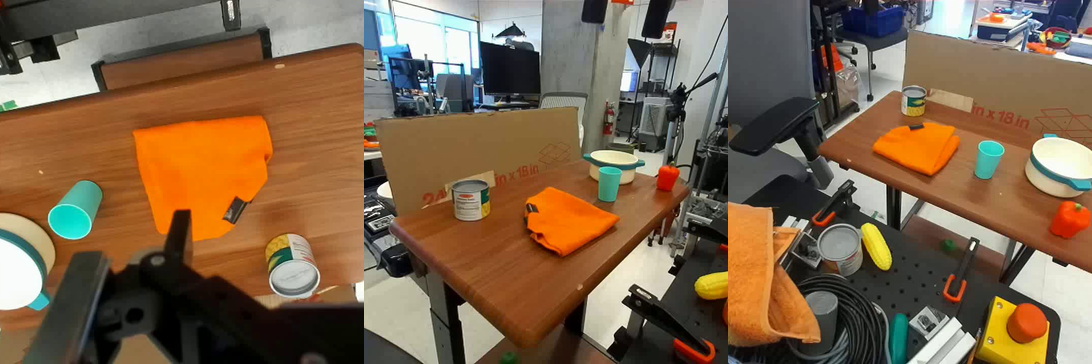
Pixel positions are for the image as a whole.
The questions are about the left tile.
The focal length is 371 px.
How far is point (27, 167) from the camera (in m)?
0.47
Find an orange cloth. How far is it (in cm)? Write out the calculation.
Position in the image: (203, 172)
Opposite edges: (144, 188), (267, 169)
Span in the image = √((267 - 144)² + (188 - 169)²) = 124 px
Physical span ≈ 15.7 cm
Depth = focal length × physical span / span in the image = 371 × 15.7 / 124 = 47.0 cm
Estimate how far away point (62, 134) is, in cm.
45.0
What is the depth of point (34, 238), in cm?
48.1
